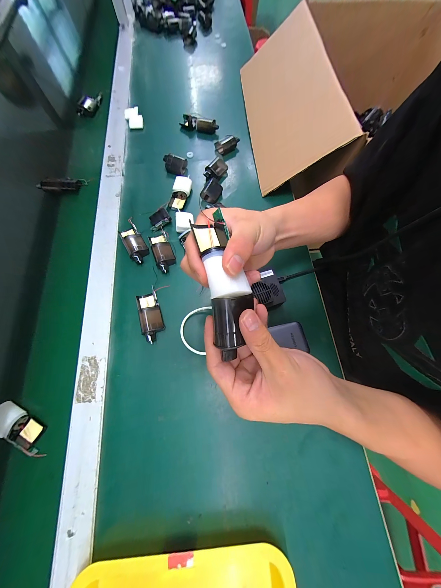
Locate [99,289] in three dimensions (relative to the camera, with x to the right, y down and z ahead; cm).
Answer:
(-23.1, -0.8, 36.4)

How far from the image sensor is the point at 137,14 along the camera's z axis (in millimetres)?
715

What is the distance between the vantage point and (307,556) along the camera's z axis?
0.817 ft

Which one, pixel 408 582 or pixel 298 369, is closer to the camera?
pixel 298 369

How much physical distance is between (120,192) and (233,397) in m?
0.48

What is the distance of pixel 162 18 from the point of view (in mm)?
679

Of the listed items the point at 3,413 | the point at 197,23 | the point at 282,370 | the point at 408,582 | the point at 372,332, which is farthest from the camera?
the point at 197,23

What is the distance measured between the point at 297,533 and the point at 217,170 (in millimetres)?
644

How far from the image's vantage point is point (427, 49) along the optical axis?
1.917 ft

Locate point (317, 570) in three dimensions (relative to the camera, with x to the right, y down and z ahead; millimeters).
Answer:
(126, 360, 247)

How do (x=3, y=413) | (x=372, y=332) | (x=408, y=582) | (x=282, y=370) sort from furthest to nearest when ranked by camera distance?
(x=408, y=582) > (x=3, y=413) > (x=372, y=332) > (x=282, y=370)

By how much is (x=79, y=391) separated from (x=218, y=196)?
452mm

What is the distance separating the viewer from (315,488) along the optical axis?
11.06 inches

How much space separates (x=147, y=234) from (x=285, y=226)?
0.951ft

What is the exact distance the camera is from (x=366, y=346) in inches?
11.11

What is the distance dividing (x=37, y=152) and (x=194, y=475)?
82.8 cm

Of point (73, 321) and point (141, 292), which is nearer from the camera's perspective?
point (141, 292)

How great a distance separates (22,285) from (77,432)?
51.6 centimetres

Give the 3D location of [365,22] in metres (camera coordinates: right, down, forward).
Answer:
(0.399, -0.746, 0.523)

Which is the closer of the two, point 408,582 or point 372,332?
point 372,332

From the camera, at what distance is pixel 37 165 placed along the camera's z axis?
0.53 meters

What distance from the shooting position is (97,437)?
0.29 metres

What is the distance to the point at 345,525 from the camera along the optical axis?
0.886 feet
